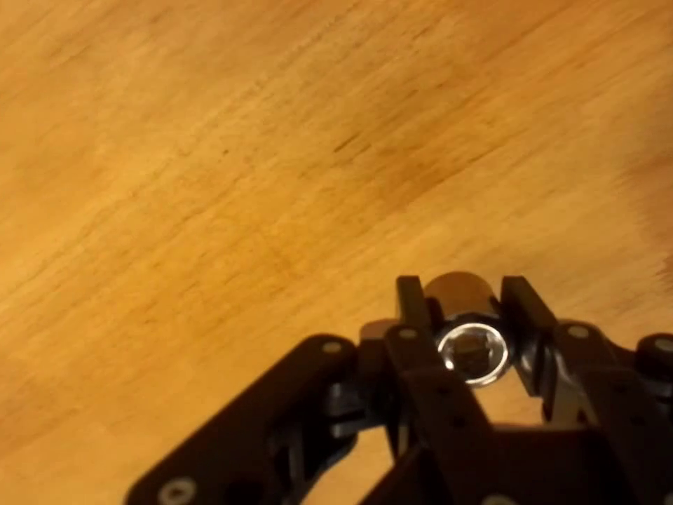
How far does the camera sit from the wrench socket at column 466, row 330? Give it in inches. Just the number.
5.6

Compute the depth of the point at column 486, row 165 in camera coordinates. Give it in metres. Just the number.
0.200

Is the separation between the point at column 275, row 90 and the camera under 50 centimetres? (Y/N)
Y.

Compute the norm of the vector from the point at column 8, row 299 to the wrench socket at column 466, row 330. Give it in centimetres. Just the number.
22.0

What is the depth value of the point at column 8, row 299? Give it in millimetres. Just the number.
254

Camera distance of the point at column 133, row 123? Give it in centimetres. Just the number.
21.1

